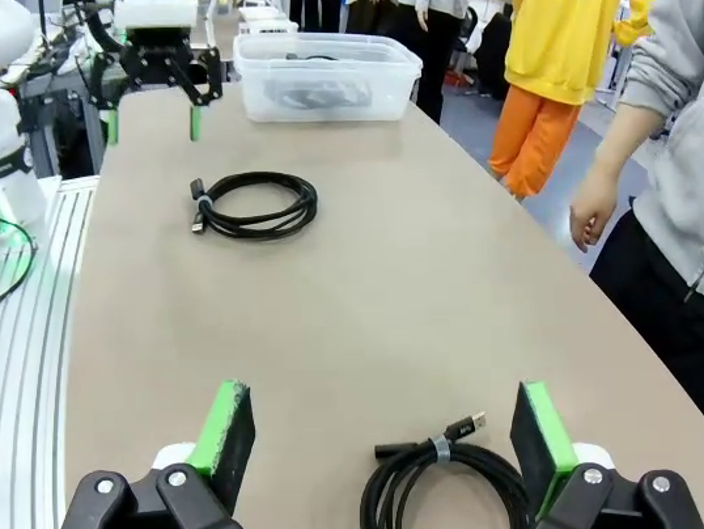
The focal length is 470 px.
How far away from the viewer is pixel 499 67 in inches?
138.80

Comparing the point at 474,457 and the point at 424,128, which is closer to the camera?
the point at 474,457

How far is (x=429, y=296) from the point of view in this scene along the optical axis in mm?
497

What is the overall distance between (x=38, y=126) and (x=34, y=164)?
17.6 cm

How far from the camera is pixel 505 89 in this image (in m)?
3.619

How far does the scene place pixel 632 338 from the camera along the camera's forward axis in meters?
0.470

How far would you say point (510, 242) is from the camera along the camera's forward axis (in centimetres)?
59.1

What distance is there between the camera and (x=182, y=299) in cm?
46.1

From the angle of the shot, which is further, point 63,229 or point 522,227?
point 63,229

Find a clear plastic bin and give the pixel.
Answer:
[327, 73]

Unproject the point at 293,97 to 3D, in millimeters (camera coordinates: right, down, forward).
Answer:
(-100, -283, 766)

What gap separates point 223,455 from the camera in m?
0.103

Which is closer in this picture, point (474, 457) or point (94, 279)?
point (474, 457)

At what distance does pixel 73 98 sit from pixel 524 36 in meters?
2.243

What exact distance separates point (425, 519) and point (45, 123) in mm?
2267

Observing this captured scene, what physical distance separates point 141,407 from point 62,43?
220.8 cm

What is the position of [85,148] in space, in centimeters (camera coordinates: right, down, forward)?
(-144.0, -63.1, 222.3)

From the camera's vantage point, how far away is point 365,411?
0.382 m
